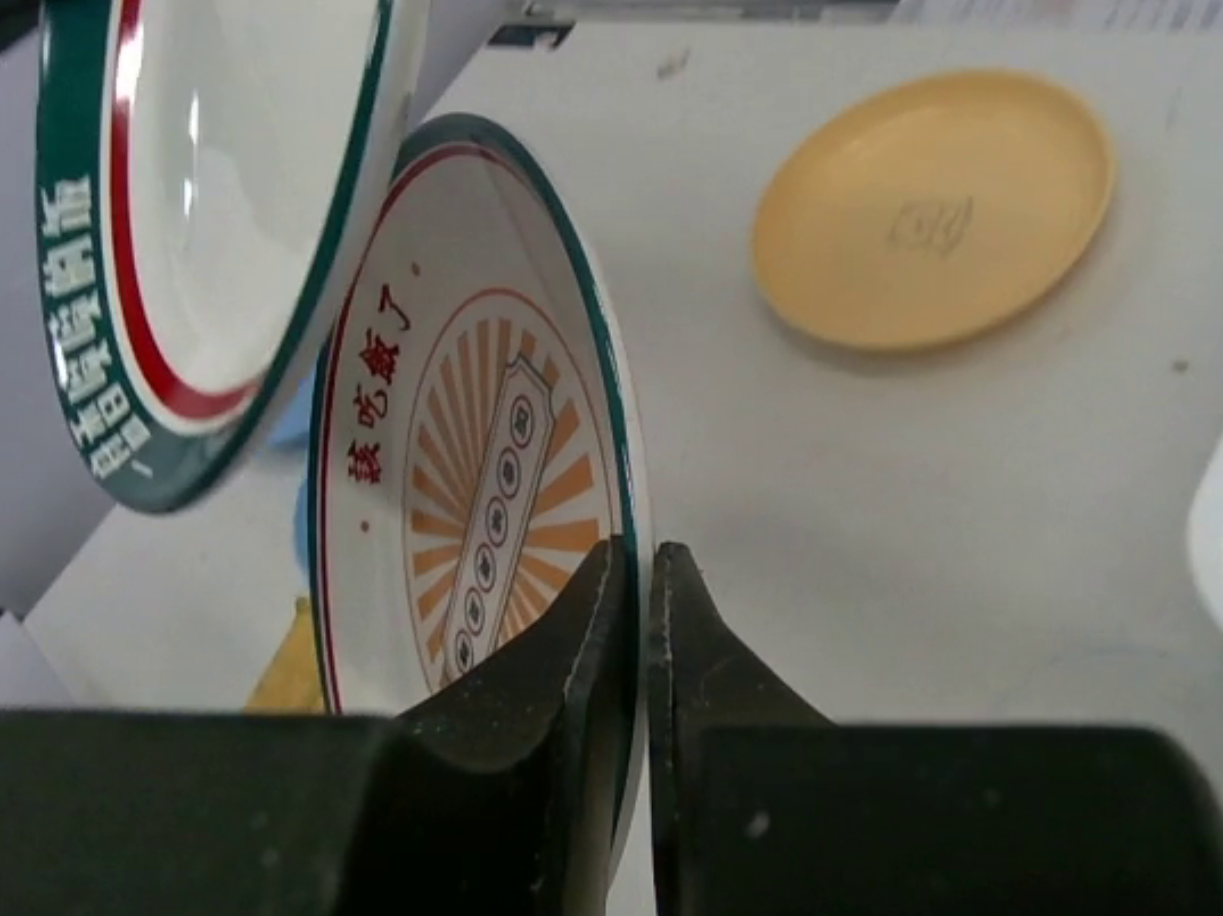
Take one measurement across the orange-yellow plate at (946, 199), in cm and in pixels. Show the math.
Actual size ≈ 19.7 cm
Opposite edges: (766, 295), (1100, 128)
Size in pixels = sqrt((1100 - 766)^2 + (295 - 128)^2) = 373 px
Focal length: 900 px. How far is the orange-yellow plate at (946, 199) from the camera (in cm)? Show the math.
Distance = focal length * actual size / size in pixels = 900 * 19.7 / 373 = 47.5 cm
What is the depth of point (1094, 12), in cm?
55.1
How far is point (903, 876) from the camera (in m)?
0.03
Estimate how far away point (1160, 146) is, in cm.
47.2
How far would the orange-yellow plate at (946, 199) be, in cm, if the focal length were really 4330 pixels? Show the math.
Distance = focal length * actual size / size in pixels = 4330 * 19.7 / 373 = 228.7 cm
